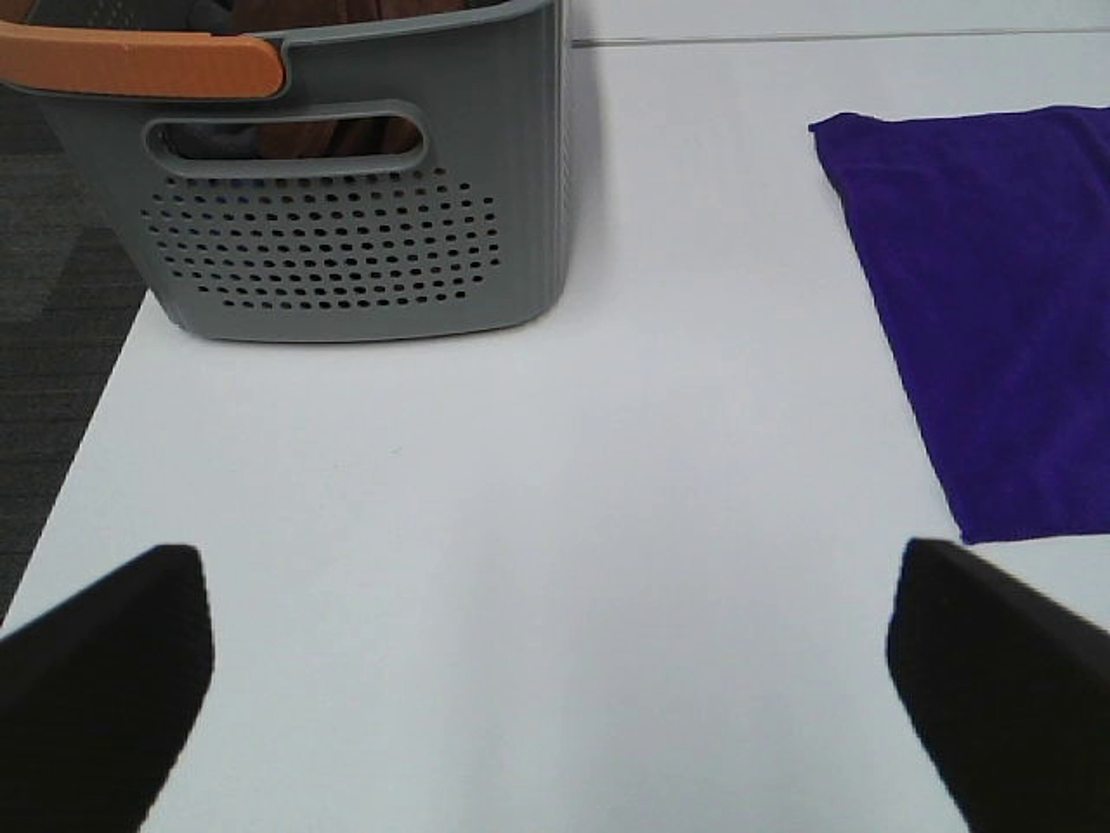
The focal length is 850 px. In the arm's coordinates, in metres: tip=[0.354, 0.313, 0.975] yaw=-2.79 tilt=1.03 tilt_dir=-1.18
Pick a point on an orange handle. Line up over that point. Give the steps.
Orange handle: at (113, 61)
Where the gripper would land: below the image
Gap right in the image: about -0.168 m
Gap up in the image: about 0.249 m
Image right, in the arm's axes = (cos(yaw), sin(yaw)) = (cos(-2.79), sin(-2.79)) = (-0.939, -0.344)
Image up, in the arm's axes = (-sin(yaw), cos(yaw)) = (0.344, -0.939)
Move = gap right * image right + gap up * image up = -0.168 * (-0.939, -0.344) + 0.249 * (0.344, -0.939) = (0.243, -0.176) m
Goal = tip + move = (0.354, 0.313) + (0.243, -0.176) = (0.597, 0.137) m
Distance to move = sqrt(0.243^2 + (-0.176)^2) = 0.300 m
Lined up before moving (within 0.02 m)? 0.300 >= 0.02, so no
